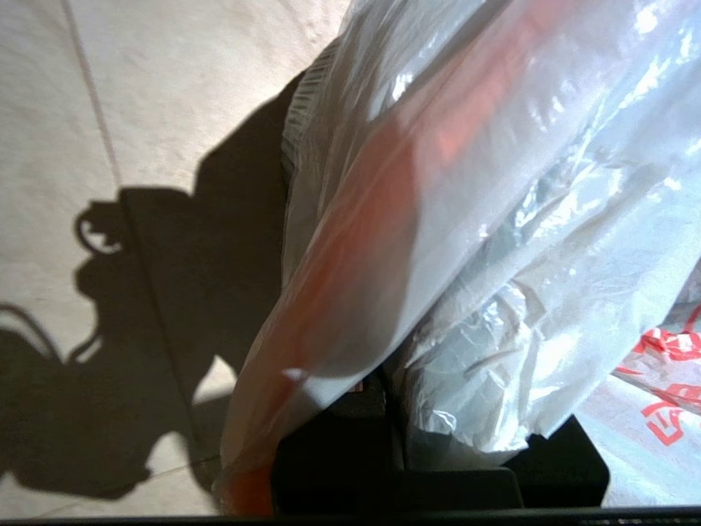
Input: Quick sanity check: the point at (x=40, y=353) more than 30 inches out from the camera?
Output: No.
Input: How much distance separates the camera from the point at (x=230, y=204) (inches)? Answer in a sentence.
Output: The camera is 16.1 inches from the point at (x=230, y=204).
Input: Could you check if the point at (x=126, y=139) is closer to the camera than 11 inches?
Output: No.
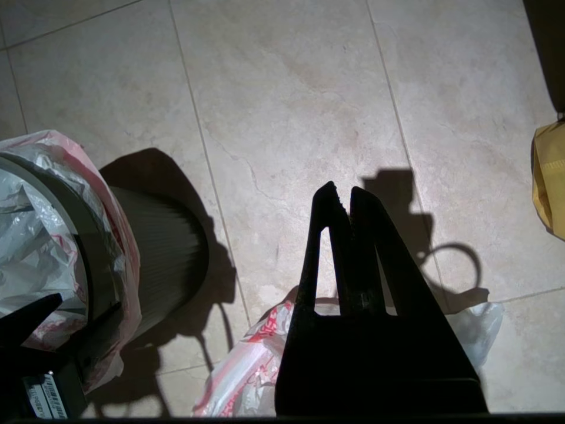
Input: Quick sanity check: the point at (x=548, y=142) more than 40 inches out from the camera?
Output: No.
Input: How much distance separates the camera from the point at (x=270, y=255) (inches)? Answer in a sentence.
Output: The camera is 23.6 inches from the point at (x=270, y=255).
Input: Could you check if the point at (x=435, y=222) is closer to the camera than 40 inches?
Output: Yes.
